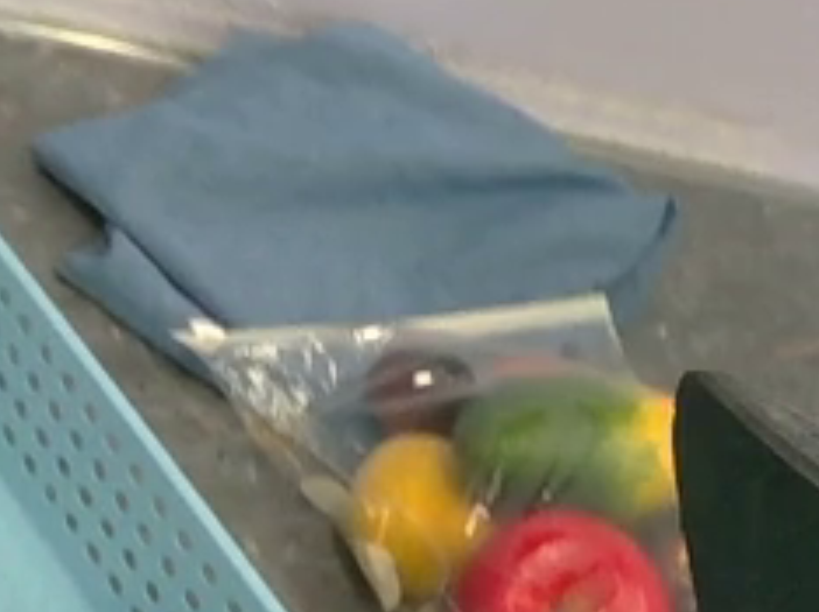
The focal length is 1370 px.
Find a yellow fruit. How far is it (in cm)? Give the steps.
Position in the image: (414, 512)
Endpoints: (377, 547), (461, 473)
Apparent span = √((461 − 377)² + (547 − 473)²) = 112 px
Actual span ≈ 4.4 cm
Depth = focal length × actual span / apparent span = 1370 × 4.4 / 112 = 53.8 cm
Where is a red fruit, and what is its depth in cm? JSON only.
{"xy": [561, 606], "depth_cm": 47.0}
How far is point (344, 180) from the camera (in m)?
0.711
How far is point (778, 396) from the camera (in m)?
0.786
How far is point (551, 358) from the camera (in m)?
0.705
